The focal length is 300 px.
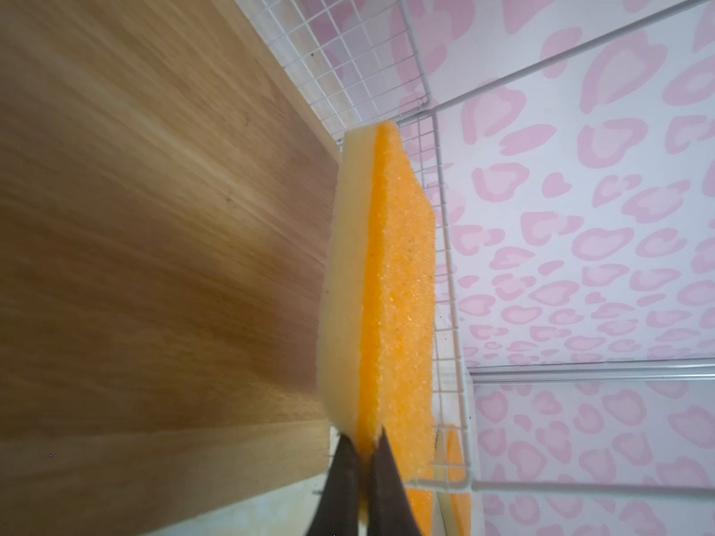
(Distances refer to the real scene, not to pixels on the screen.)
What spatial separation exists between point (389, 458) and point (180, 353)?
0.07m

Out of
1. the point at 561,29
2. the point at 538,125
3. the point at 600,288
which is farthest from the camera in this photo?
the point at 600,288

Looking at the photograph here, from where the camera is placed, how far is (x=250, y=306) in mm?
119

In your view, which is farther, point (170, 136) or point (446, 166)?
point (446, 166)

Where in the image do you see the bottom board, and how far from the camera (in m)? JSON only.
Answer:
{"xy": [128, 232], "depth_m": 0.083}

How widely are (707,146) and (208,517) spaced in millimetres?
511

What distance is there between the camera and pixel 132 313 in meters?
0.08

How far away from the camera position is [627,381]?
0.66 metres

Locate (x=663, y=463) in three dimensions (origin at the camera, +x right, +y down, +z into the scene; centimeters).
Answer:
(59.3, 35.3, 57.4)

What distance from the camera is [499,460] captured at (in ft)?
2.25

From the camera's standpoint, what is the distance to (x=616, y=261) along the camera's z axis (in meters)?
0.45

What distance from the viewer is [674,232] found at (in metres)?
0.40

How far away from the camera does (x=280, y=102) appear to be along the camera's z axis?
159 mm

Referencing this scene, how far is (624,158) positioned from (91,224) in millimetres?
458

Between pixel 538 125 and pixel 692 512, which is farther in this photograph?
pixel 692 512

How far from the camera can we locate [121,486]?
7.4cm

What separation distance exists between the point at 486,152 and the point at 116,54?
1.130 ft

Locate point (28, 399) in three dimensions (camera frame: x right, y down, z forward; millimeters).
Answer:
(-67, 25, 62)
